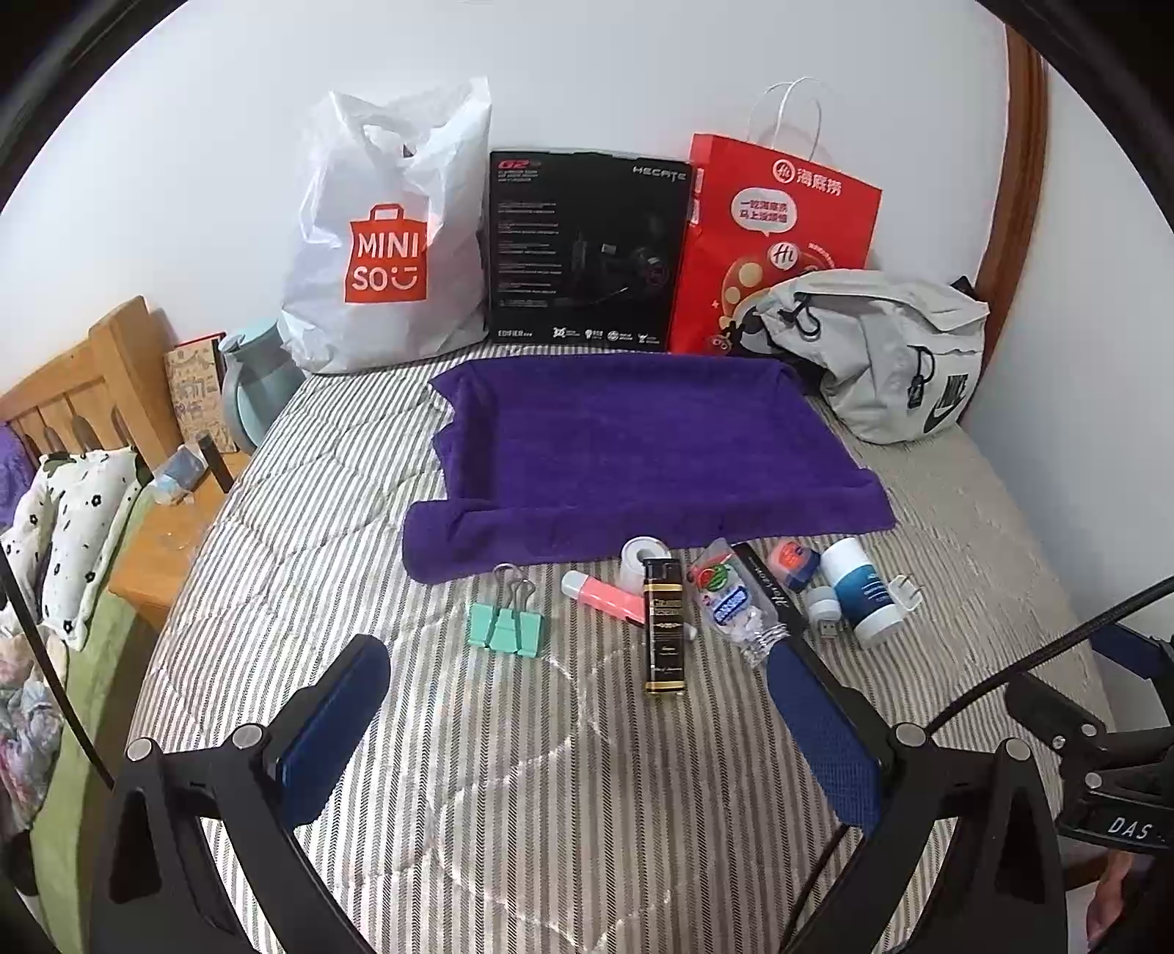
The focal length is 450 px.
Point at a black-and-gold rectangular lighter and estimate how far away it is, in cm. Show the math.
Location: (662, 574)
Endpoints: (664, 559), (665, 693)
Span in the image = √((665 - 664)² + (693 - 559)²) = 134 px
Actual span ≈ 7.6 cm
Distance from the camera = focal length · actual span / span in the image = 450 · 7.6 / 134 = 25.5 cm
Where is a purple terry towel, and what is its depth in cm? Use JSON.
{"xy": [564, 455], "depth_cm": 36.7}
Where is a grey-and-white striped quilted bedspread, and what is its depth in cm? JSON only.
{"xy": [527, 806], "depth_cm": 19.1}
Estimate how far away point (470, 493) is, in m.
0.300
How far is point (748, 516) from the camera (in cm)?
30.3
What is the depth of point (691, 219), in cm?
39.7
